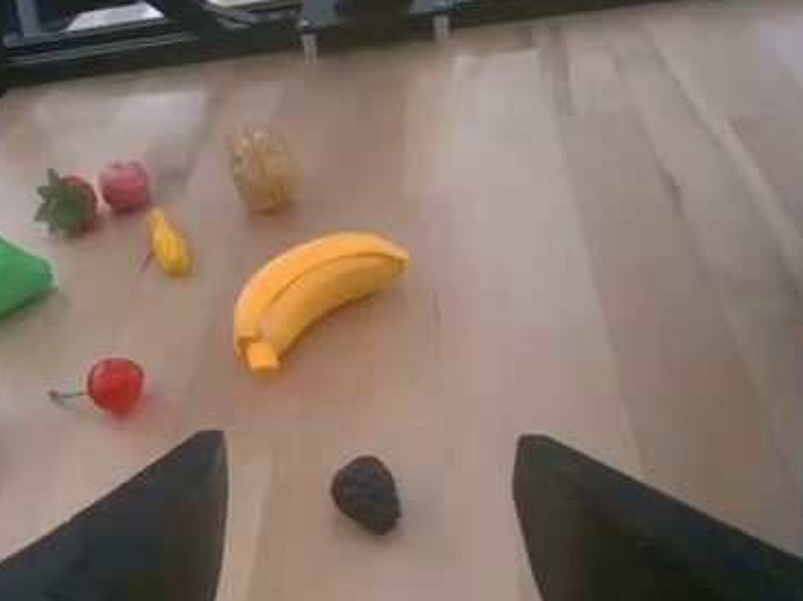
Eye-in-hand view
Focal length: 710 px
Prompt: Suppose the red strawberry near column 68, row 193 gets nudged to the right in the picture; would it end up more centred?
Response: yes

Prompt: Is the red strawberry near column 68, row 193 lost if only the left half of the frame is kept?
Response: no

